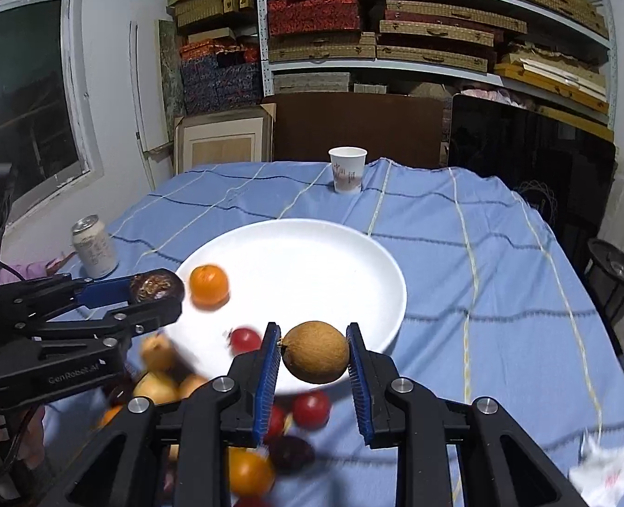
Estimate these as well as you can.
What is the distance between the camera and point (x=255, y=58)? No need to be exact.
Answer:
4 feet
How far into the scene is point (x=235, y=104), counting from the camera? No need to be exact.
Answer:
5 feet
I want to know how far point (x=238, y=93) is from the camera. No need to be exact.
Answer:
5 feet
I need to know which of point (x=209, y=317) and point (x=401, y=137) is farther from the camera.
Answer:
point (x=401, y=137)
